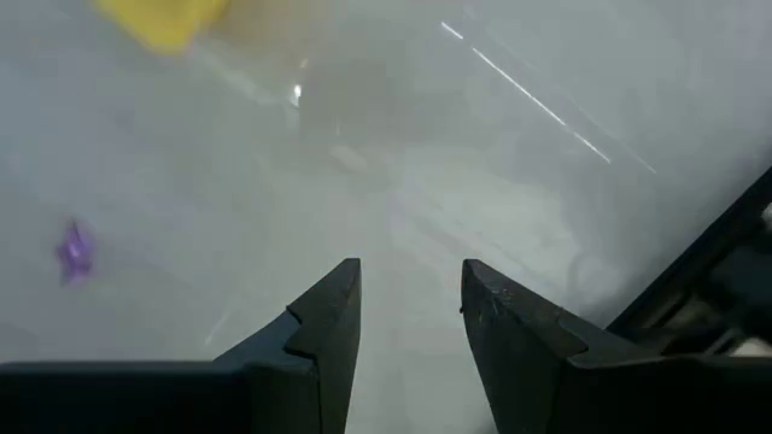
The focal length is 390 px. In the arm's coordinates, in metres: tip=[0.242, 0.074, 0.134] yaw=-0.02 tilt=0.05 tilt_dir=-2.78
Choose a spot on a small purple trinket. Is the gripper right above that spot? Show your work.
Small purple trinket: pixel (76, 247)
Going straight down, the gripper lands at: (412, 161)
Offset right in the picture ≈ -0.217 m
Offset up in the picture ≈ -0.056 m
Picture right, in the arm's axes = (cos(yaw), sin(yaw)) = (cos(-0.02), sin(-0.02)) = (1.000, -0.020)
Picture up, in the arm's axes = (-sin(yaw), cos(yaw)) = (0.020, 1.000)
Move = offset right × picture right + offset up × picture up = -0.217 × (1.000, -0.020) + (-0.056) × (0.020, 1.000) = (-0.218, -0.052) m
Goal = tip + move = (0.242, 0.074) + (-0.218, -0.052) = (0.024, 0.022) m
Length of the move = √((-0.218)² + (-0.052)²) = 0.224 m
Lined up (within 0.02 m)? 0.224 ≥ 0.02, so no
